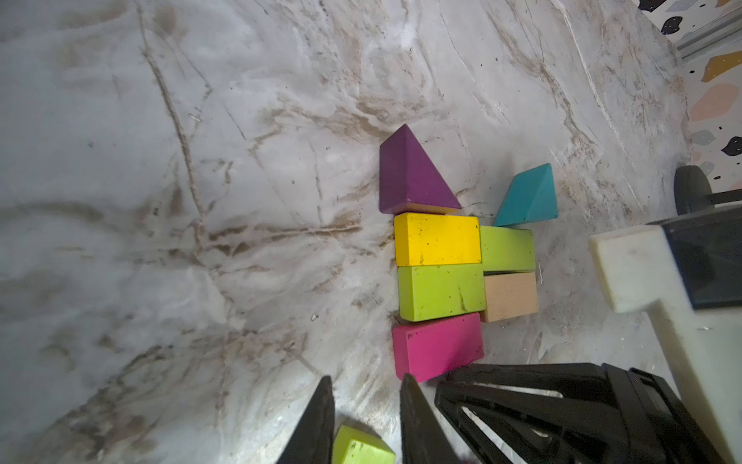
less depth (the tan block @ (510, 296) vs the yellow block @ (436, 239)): The yellow block.
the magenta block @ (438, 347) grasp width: 3.0 cm.
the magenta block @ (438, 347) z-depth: 15.4 cm.
